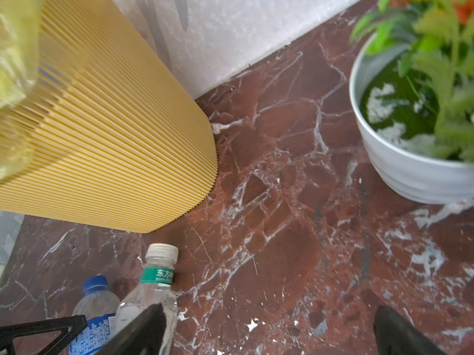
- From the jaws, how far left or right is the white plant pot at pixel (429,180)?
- Right: 4.2 inches.
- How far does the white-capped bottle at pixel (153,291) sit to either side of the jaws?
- Left: 5.5 inches.
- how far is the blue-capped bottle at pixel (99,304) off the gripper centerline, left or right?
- Left: 9.2 inches.
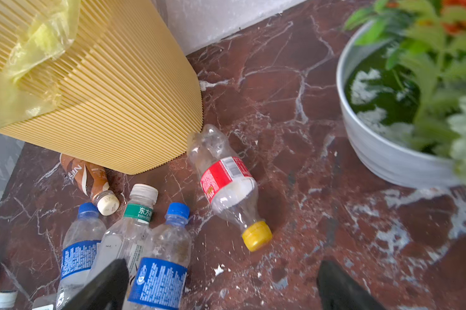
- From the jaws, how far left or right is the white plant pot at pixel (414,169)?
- Right: 5.2 inches.
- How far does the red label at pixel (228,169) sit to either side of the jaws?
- Right: 0.5 inches.
